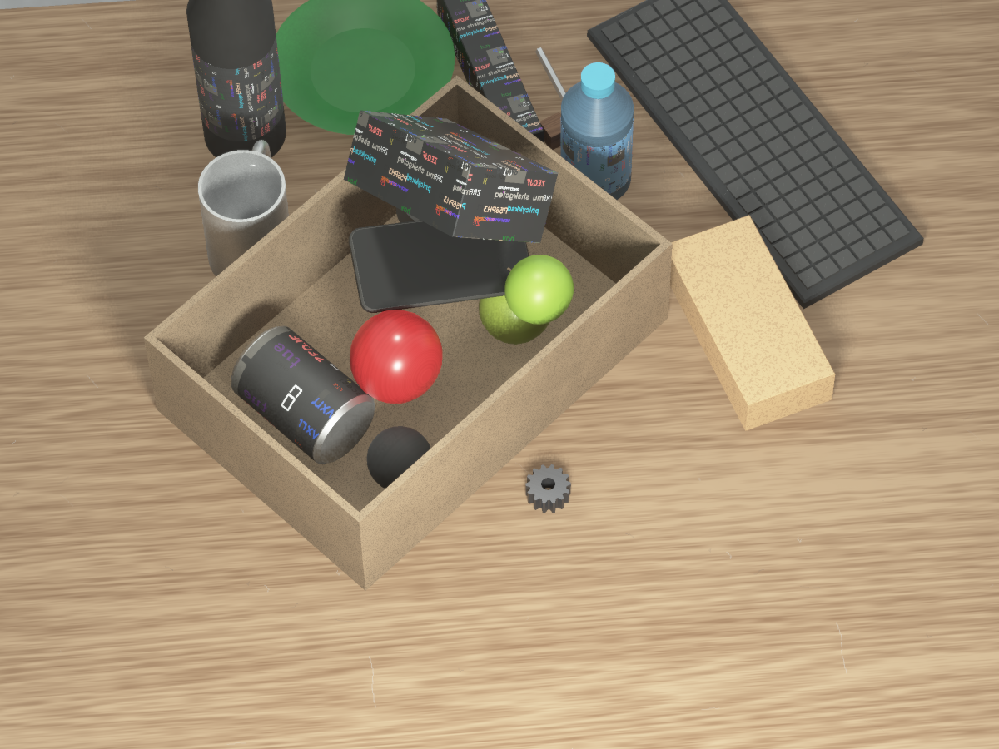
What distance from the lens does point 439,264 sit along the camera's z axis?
306.1cm

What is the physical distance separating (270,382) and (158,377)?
0.317ft

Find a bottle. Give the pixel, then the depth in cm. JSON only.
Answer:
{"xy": [598, 129], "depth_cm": 312.1}

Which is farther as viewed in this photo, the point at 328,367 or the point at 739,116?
the point at 739,116

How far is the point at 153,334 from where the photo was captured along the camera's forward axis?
118.40 inches

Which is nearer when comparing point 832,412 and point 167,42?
point 832,412

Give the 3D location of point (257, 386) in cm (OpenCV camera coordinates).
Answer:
(-20.8, 1.0, 304.6)

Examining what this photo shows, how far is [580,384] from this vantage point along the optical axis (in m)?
3.092

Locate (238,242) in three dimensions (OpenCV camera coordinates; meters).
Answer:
(-0.229, -0.116, 3.106)

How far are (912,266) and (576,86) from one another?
344 mm

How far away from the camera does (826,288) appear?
315.0 cm

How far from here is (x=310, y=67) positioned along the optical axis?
129.72 inches

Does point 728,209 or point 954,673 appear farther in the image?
point 728,209

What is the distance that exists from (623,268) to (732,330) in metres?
0.117

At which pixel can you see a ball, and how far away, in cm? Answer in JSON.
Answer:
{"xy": [395, 453], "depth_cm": 301.5}

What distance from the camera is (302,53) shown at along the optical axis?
3298 mm

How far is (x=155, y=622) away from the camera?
9.838ft

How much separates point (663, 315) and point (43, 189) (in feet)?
1.906

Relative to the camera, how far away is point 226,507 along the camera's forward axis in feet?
10.027
